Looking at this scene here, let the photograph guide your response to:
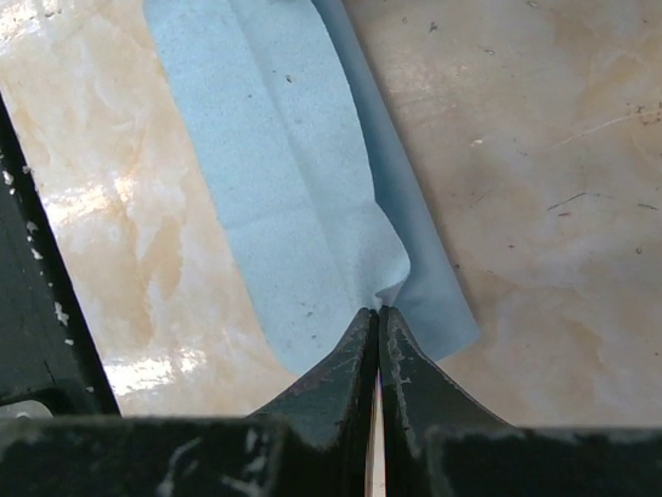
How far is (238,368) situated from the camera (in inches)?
7.74

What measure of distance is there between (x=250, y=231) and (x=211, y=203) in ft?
0.055

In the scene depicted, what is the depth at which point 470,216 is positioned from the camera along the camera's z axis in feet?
0.528

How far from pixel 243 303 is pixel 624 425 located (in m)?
0.136

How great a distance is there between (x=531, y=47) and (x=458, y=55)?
0.021 meters

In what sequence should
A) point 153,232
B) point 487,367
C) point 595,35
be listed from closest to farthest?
point 595,35 < point 487,367 < point 153,232

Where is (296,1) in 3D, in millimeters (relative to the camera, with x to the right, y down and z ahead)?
(-9, -70, 152)

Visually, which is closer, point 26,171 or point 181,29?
point 181,29

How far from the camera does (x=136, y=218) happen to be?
0.650 ft

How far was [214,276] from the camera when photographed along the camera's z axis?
19.3 cm

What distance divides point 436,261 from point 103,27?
0.453 feet

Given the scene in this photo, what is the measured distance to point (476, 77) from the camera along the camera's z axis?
6.02 inches

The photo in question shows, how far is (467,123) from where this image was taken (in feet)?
0.513

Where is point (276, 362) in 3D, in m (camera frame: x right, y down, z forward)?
(-0.019, 0.041, 0.191)

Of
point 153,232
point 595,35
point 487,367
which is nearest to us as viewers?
point 595,35

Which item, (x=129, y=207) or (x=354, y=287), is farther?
(x=129, y=207)

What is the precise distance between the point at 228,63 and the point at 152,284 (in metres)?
0.084

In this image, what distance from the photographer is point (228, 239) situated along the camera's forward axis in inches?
7.41

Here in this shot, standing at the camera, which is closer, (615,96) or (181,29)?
(615,96)

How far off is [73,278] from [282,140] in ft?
0.331

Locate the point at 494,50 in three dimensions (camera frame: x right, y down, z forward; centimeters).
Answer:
(4.8, -5.8, 15.0)

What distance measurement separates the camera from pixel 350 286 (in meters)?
0.163

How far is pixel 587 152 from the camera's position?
0.482 feet
